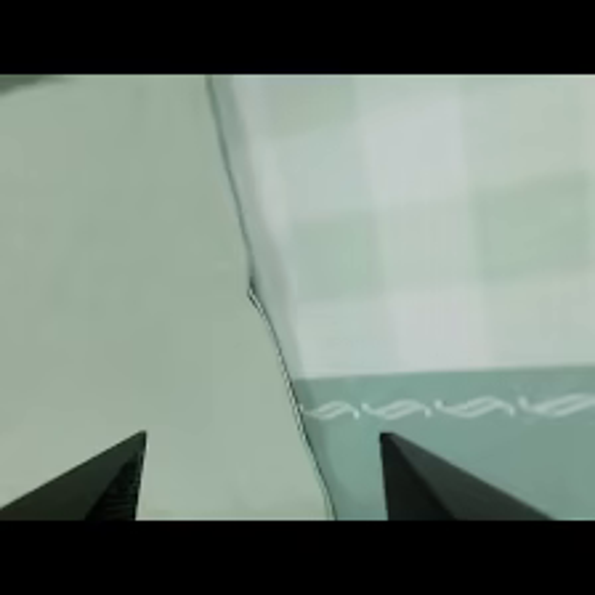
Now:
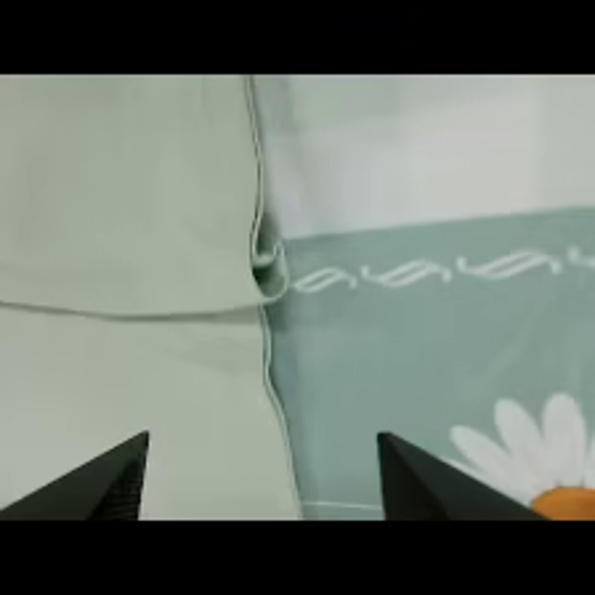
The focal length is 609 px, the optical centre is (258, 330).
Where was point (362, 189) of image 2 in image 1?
[368, 349]
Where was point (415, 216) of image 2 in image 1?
[409, 371]
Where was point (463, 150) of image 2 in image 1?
[442, 327]
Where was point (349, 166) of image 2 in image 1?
[358, 331]
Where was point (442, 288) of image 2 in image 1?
[432, 425]
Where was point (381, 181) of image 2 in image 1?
[382, 344]
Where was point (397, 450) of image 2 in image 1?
on the gripper
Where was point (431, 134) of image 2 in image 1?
[418, 315]
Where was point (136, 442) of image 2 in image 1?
on the gripper
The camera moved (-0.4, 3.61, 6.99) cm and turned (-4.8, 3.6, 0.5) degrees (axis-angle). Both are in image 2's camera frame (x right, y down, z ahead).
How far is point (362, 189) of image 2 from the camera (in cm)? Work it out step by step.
In image 1: (368, 349)
Lens distortion: small
Corrected for the turn = (368, 349) rotated by (4.8, -3.6, -0.5) degrees = (329, 297)
Disparity in y = 297 - 189 = 108 px
Pixels from centre = 297 - 330 = -33 px
Depth = (focal length * move down - pixels from centre * move ahead) / disparity = (609 * 3.61 - (-33) * 6.99) / 108 = (2198.49 - (-230.67)) / 108 = 2429.16 / 108 = 22.5 cm
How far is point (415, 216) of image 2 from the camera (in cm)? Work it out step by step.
In image 1: (409, 371)
Lens distortion: small
Corrected for the turn = (409, 371) rotated by (4.8, -3.6, -0.5) degrees = (369, 319)
Disparity in y = 319 - 216 = 103 px
Pixels from centre = 319 - 330 = -11 px
Depth = (focal length * move down - pixels from centre * move ahead) / disparity = (609 * 3.61 - (-11) * 6.99) / 103 = (2198.49 - (-76.89)) / 103 = 2275.38 / 103 = 22.1 cm
